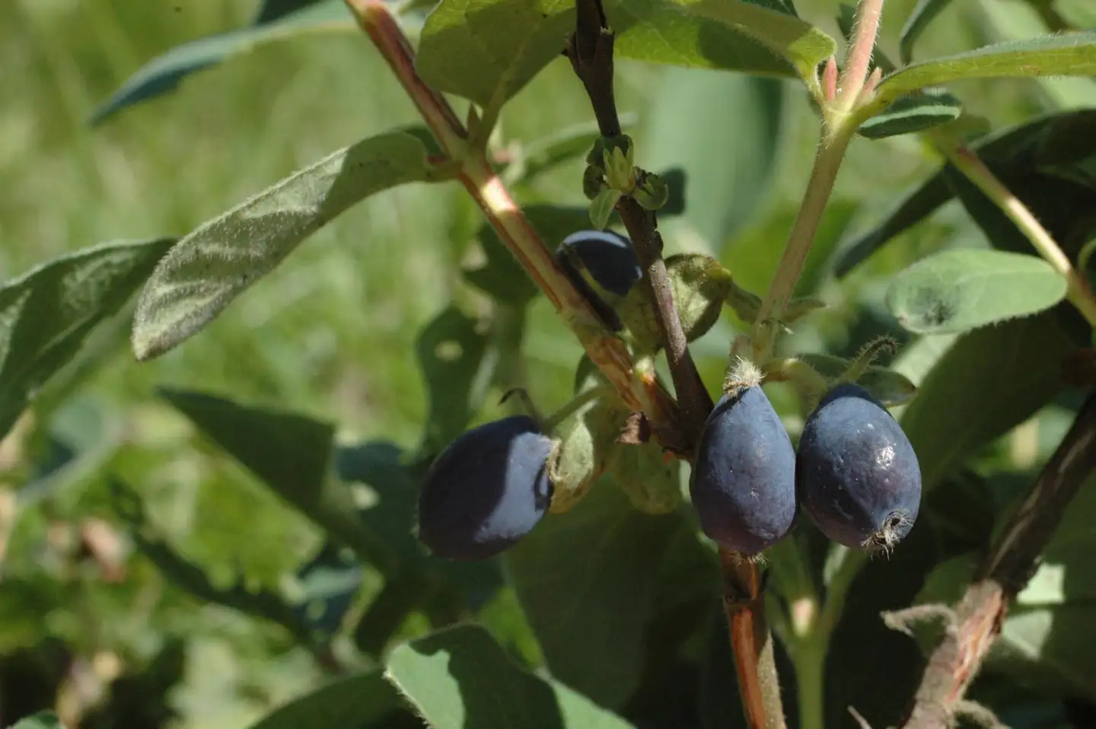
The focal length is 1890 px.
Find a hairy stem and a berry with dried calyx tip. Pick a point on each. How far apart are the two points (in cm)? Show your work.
Hairy stem: at (800, 239), depth ≈ 15.0 cm
Berry with dried calyx tip: at (744, 468), depth ≈ 13.8 cm
Gap across the image ≈ 1.8 cm
Depth gap = 15.0 − 13.8 = 1.2 cm
Total distance = √(gap across the image² + depth gap²) = √(1.8² + 1.2²) = 2.2 cm
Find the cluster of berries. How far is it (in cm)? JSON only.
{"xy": [726, 460], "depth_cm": 13.9}
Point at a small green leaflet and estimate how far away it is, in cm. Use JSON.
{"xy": [264, 236], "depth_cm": 15.3}
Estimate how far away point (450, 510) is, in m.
0.156
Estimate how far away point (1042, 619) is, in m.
0.196
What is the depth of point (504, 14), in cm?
15.8
